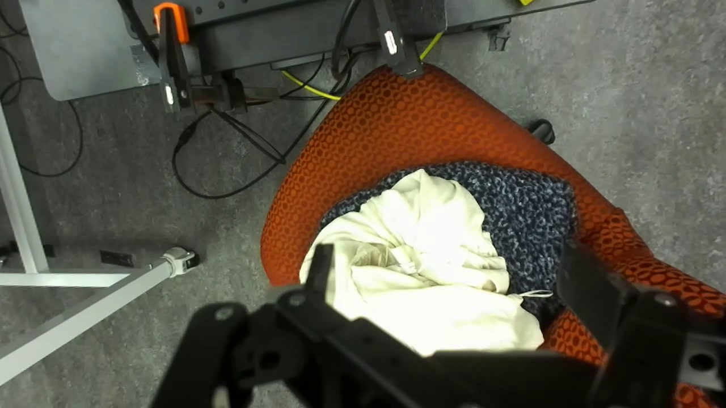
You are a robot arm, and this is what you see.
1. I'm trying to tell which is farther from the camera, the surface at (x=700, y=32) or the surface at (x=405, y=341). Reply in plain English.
My answer is the surface at (x=700, y=32).
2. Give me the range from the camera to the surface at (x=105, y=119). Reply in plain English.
Its depth is about 1343 mm.
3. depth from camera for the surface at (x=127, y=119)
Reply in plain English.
Maybe 1324 mm.
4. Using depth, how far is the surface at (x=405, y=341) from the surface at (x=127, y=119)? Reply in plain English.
My estimate is 1220 mm.
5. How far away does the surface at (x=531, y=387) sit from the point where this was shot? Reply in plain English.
It's about 86 mm away.
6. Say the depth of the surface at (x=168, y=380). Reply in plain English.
Estimated at 86 mm.
